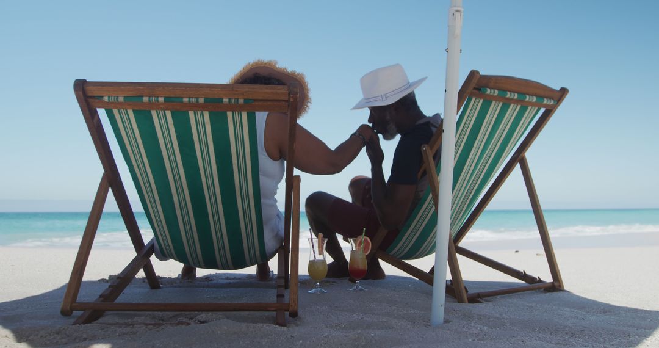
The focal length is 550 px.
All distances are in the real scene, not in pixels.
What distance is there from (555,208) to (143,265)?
139ft

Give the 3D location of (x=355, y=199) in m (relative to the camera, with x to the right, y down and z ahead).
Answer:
(0.18, 0.18, 3.72)

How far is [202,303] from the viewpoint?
2146 millimetres

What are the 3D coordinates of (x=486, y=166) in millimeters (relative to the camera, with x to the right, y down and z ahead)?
(827, -40, 2877)

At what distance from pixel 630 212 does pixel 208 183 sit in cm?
3647

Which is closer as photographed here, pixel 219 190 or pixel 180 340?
pixel 180 340

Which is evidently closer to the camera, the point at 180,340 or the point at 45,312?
the point at 180,340

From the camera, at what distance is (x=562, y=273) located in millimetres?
4410

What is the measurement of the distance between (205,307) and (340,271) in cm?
146

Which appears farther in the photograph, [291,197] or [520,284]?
[520,284]

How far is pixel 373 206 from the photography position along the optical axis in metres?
3.04

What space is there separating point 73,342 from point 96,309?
30cm

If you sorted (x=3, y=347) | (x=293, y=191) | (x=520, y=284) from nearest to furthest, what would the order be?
(x=3, y=347) < (x=293, y=191) < (x=520, y=284)

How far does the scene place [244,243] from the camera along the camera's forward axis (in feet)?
8.30

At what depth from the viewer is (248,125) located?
2.09 m

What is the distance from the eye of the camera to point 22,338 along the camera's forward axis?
1895 millimetres

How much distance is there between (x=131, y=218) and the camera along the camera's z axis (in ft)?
8.13

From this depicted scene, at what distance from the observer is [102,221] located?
1711 cm

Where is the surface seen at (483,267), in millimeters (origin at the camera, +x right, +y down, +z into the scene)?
(1378, 838, 4887)

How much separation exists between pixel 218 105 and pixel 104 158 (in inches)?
22.8

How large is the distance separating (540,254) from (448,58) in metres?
5.22

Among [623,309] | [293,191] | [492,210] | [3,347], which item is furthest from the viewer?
[492,210]

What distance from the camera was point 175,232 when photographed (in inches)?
96.7
